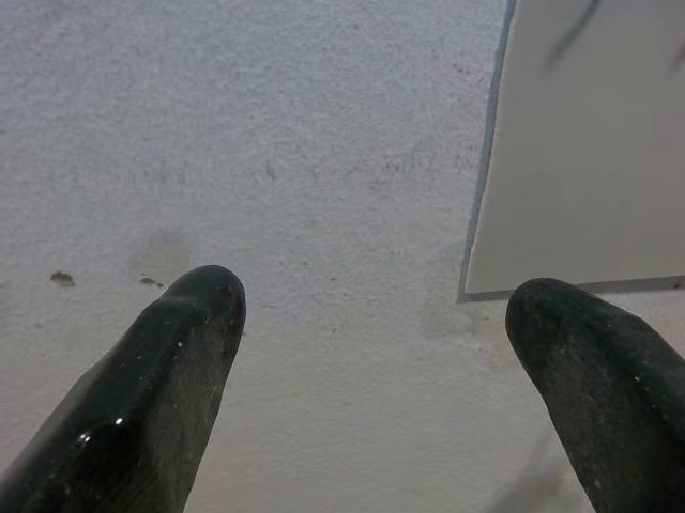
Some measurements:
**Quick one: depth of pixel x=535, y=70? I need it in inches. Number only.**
7.0

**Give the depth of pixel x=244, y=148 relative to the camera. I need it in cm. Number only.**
16.5

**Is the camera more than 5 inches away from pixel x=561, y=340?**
no

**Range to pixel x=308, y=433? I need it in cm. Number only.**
22.8

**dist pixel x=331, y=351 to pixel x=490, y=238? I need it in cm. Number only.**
9.3

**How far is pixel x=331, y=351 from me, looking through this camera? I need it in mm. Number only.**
212

